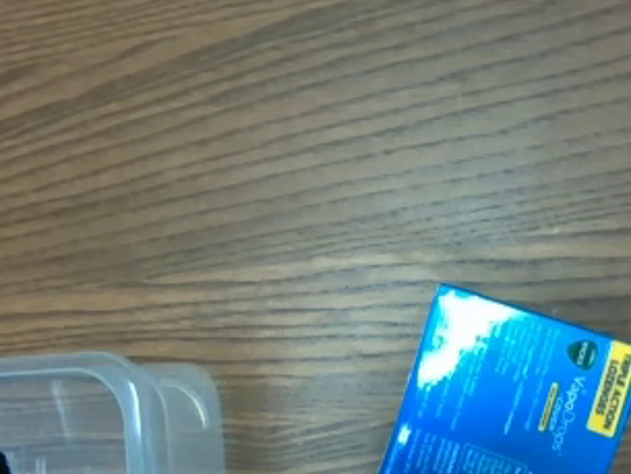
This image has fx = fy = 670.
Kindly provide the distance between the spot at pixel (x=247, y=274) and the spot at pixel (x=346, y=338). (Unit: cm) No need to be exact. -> 6cm
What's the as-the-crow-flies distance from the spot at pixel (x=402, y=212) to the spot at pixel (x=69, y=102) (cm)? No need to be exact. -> 18cm
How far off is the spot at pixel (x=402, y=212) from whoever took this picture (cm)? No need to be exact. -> 30cm
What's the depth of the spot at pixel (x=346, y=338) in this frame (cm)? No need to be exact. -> 30cm
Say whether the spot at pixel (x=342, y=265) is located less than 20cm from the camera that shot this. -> No
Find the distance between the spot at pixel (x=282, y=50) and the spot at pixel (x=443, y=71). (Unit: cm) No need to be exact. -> 8cm
